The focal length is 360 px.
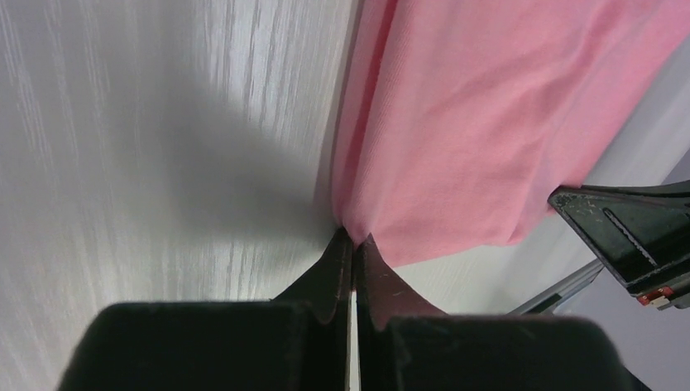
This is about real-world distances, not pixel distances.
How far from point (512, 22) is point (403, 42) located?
5.7cm

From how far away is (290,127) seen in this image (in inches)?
4.13

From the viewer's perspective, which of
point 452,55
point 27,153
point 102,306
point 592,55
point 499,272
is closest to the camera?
point 27,153

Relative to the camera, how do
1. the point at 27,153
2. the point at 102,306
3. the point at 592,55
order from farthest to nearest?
the point at 592,55
the point at 102,306
the point at 27,153

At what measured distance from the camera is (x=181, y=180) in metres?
0.095

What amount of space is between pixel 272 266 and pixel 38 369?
0.236 feet

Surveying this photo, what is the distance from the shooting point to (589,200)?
0.247m

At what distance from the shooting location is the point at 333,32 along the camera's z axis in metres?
0.096

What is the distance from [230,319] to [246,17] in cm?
7.2

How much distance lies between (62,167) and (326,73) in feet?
0.221

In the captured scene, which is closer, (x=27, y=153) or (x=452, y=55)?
(x=27, y=153)

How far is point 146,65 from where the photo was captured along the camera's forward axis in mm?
76

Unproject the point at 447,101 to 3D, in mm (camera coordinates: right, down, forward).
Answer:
(40, -37, 139)

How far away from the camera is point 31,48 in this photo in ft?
0.213

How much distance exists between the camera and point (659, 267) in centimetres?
23.4

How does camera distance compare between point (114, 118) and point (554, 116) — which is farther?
point (554, 116)

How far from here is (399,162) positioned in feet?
0.458

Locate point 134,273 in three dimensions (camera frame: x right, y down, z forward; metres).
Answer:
(-0.060, 0.022, 0.103)

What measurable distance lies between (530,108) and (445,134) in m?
0.057

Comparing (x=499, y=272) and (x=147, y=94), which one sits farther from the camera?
(x=499, y=272)

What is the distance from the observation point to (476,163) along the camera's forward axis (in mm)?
172

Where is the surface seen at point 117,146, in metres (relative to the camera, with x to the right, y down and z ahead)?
(-0.052, -0.011, 0.082)

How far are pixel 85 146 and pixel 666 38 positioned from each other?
1.028 ft
